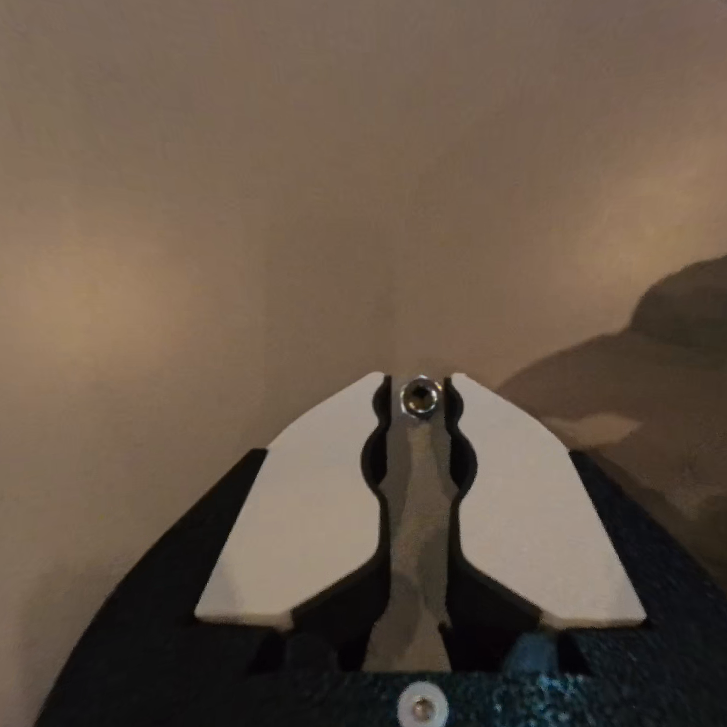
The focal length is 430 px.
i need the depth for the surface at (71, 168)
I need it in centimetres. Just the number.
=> 20.0
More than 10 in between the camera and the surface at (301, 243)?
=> no
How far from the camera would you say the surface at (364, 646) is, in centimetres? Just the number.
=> 16.4
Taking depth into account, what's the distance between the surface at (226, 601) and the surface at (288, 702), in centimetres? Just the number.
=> 2.1
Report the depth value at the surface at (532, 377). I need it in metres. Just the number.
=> 0.172
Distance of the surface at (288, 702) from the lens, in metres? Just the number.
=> 0.048
